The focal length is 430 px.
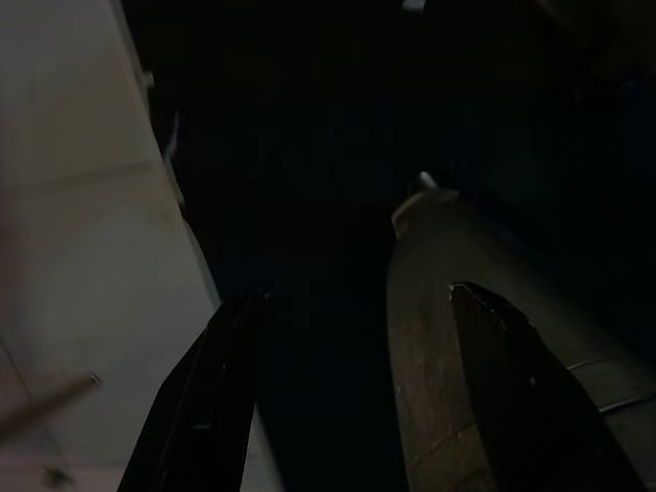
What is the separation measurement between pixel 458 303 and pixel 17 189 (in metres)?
0.927

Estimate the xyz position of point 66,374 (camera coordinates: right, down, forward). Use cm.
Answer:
(-52.8, 26.0, 86.5)

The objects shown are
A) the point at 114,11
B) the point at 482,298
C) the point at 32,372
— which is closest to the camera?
the point at 482,298

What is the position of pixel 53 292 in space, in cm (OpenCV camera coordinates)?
(-52.9, 9.0, 82.4)

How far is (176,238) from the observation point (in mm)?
753

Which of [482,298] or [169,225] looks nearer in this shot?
[482,298]

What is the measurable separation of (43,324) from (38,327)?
14 millimetres

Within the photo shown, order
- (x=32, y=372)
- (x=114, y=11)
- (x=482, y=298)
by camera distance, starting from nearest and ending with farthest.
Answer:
(x=482, y=298) → (x=114, y=11) → (x=32, y=372)

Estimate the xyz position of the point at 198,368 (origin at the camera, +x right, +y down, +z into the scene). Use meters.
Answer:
(-0.023, 0.022, 0.078)

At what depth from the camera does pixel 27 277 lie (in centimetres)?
82.5

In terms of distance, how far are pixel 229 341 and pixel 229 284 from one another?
29.26 inches

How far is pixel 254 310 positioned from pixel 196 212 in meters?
0.702

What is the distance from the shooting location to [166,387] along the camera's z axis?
0.249ft

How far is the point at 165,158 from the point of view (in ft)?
2.419

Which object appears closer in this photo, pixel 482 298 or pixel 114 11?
pixel 482 298

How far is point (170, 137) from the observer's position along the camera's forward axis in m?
0.724

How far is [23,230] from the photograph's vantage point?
0.809 meters

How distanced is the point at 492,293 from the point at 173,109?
2.349 feet

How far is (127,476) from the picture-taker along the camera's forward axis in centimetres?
6.3

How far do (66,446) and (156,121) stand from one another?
71.5 cm

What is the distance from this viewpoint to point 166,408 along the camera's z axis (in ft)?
0.235

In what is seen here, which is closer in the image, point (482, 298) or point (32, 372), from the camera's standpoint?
point (482, 298)

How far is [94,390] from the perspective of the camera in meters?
0.868
